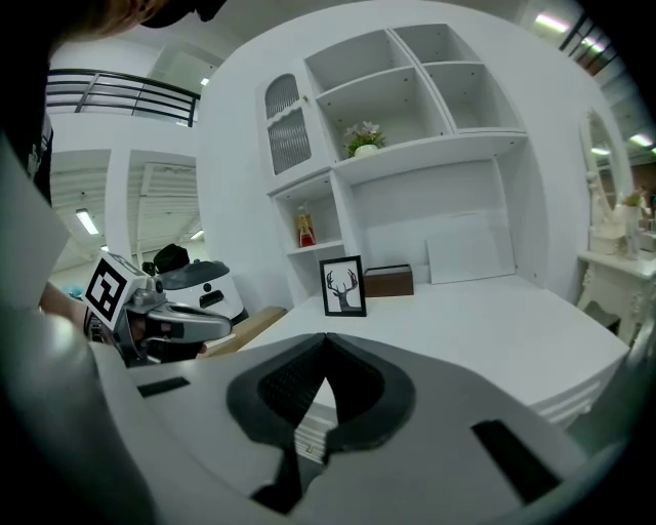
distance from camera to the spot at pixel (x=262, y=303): 1144 mm
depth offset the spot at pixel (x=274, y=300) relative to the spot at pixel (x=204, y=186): -233 mm
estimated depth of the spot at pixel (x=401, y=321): 411 mm
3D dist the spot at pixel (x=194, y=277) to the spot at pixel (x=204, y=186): 1190 mm
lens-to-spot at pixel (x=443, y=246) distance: 575 mm
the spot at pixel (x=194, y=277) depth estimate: 745 mm
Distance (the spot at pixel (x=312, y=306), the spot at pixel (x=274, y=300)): 547 mm
